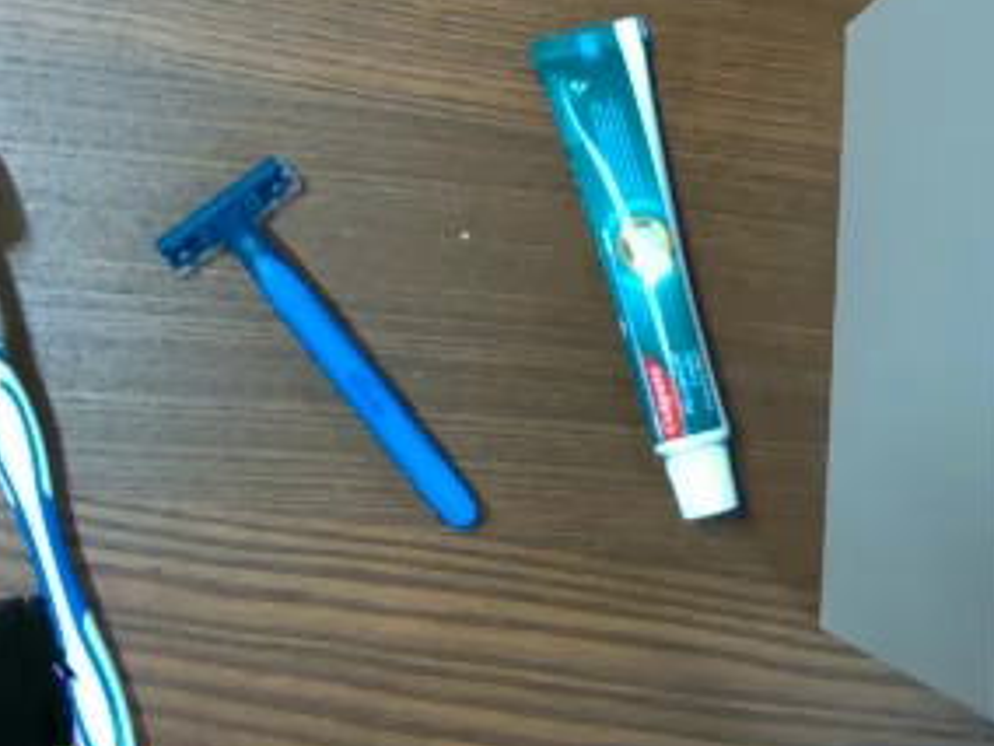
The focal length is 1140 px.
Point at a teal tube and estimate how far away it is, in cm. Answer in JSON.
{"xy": [589, 61], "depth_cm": 33.2}
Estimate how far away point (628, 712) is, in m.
0.316
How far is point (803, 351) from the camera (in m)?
0.339
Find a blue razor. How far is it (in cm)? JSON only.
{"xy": [225, 222], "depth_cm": 30.5}
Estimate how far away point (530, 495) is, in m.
0.320
